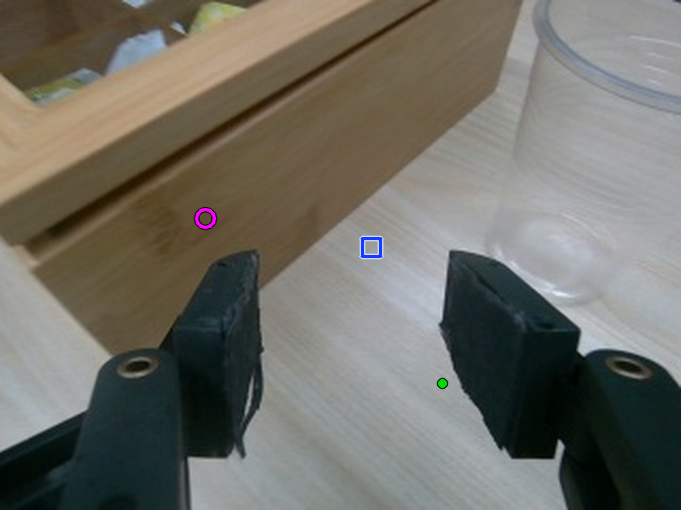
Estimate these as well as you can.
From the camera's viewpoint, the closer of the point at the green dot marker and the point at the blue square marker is the point at the green dot marker.
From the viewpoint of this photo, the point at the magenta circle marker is 13.3 cm away.
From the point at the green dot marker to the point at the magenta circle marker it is 9.5 cm.
